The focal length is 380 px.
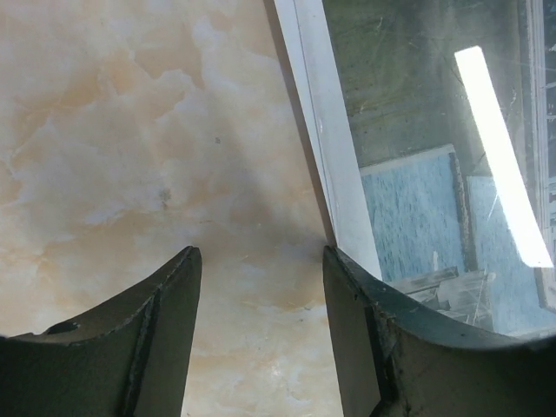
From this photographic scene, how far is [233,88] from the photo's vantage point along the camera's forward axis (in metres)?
0.129

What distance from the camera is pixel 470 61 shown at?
0.124 m

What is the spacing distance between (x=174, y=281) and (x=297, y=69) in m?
0.080

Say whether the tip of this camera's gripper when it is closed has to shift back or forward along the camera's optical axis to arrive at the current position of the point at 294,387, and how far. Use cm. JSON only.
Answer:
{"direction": "forward", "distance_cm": 2.6}

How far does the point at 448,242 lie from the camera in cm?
14.9

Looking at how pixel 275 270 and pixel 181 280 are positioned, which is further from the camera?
pixel 275 270

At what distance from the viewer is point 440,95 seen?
12.8 centimetres

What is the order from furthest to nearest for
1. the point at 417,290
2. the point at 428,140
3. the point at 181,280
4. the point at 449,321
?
the point at 417,290 > the point at 428,140 > the point at 181,280 > the point at 449,321

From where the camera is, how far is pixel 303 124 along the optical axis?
5.26 inches

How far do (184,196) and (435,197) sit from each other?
95 millimetres

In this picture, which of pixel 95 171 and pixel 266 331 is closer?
pixel 95 171

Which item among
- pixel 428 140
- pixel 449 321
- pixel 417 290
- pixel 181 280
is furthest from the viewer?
pixel 417 290

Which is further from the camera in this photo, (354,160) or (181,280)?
(354,160)

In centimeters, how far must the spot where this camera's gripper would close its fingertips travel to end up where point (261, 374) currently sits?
6.2

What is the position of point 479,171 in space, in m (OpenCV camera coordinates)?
(0.073, -0.013, 0.139)

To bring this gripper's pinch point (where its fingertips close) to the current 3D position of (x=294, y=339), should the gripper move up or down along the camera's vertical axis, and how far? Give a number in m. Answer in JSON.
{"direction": "down", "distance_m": 0.038}

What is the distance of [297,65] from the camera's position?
12.7 centimetres

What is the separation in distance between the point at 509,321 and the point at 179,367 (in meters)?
0.138

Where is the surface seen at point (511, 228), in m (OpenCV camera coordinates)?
(0.089, 0.007, 0.147)

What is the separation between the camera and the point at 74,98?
0.426 feet

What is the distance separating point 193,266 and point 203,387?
0.081 meters

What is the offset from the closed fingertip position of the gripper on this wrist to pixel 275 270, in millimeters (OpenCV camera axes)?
(5, 6, 5)

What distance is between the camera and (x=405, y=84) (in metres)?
0.127

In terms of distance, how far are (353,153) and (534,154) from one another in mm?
65

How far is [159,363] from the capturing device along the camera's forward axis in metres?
0.087

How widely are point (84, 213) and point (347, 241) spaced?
0.343 ft

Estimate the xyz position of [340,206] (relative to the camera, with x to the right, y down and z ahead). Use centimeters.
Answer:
(2.4, -0.1, 14.4)
